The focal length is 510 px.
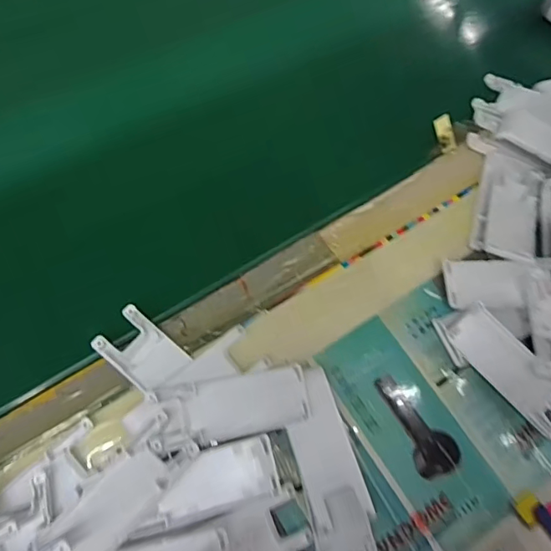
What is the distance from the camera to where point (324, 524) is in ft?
1.13

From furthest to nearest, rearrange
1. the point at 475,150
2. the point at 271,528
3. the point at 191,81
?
the point at 191,81 → the point at 475,150 → the point at 271,528

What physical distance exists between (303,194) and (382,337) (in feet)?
0.85

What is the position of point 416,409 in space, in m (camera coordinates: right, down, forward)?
(0.104, 0.097, 0.379)

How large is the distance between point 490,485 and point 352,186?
35.6cm

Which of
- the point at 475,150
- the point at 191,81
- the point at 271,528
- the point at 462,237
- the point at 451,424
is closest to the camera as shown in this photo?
the point at 271,528

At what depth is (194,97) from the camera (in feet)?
1.88

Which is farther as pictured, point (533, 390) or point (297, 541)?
point (533, 390)

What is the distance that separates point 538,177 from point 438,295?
0.15 m

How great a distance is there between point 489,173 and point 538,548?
0.977 ft

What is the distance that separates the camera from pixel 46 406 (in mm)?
361

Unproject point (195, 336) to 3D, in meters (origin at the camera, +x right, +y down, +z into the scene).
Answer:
(-0.060, 0.045, 0.387)

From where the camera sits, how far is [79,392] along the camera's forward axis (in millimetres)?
367

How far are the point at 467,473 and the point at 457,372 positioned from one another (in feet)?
0.23

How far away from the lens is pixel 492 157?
0.47 metres

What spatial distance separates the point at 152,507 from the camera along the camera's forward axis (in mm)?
335

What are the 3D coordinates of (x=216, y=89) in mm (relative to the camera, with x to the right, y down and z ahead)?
(-68, -213, 578)

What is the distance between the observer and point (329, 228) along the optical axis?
43.3 cm

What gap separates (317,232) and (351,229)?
0.03 meters

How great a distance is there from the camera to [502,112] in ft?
1.57

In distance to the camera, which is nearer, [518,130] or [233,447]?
[233,447]

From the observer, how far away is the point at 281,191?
60.6 centimetres

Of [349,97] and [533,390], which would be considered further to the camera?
[349,97]
